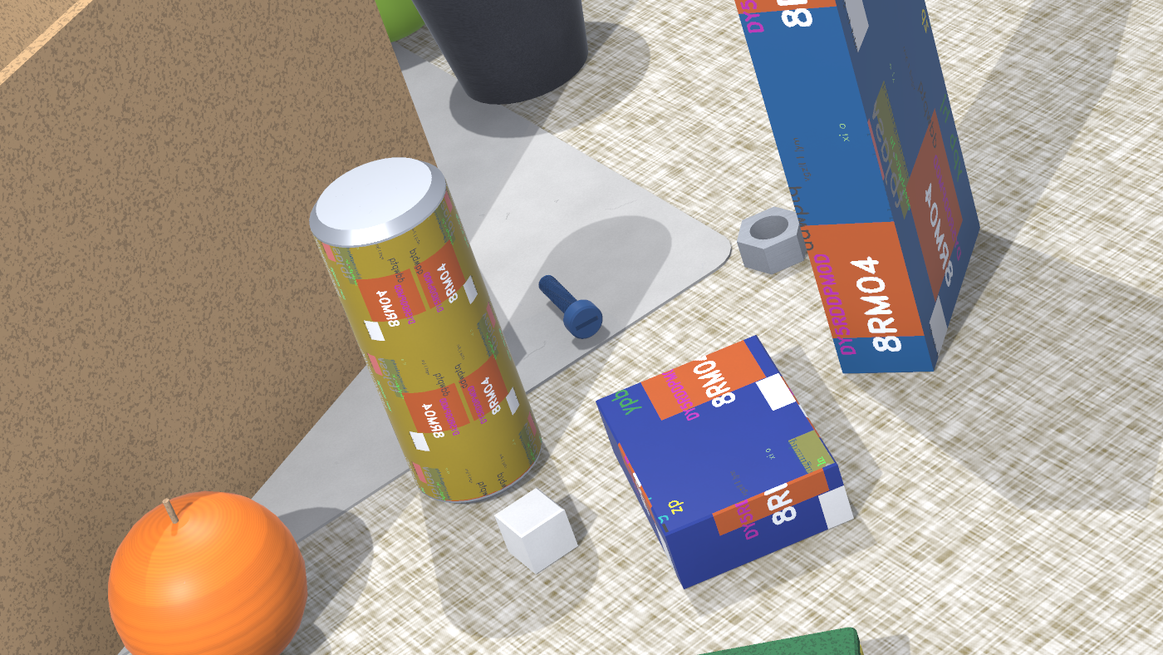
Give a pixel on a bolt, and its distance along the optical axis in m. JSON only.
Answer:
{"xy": [574, 311], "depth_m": 1.158}

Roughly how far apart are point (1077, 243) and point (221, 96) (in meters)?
0.344

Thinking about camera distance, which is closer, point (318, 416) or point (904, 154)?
point (904, 154)

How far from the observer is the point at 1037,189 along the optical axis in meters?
1.163

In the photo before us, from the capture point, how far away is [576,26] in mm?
1329

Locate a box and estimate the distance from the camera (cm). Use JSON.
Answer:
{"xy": [723, 461], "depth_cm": 103.4}

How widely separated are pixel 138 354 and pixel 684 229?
256 mm

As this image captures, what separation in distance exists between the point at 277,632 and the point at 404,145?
0.840ft

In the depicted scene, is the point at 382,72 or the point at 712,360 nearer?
the point at 712,360

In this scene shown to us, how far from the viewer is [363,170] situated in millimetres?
1057

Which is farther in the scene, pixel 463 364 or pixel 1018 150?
pixel 1018 150

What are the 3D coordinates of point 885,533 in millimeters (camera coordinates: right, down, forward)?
(110, 74, 1021)

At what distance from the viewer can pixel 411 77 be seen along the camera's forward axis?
1381mm

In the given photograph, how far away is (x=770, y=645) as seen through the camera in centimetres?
94.6

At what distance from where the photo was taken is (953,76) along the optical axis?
4.093 ft

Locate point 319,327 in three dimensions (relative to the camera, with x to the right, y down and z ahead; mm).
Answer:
(-108, 0, 1167)

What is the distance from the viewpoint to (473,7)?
4.240 ft

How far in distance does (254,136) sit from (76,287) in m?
0.111

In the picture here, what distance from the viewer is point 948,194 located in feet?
3.644
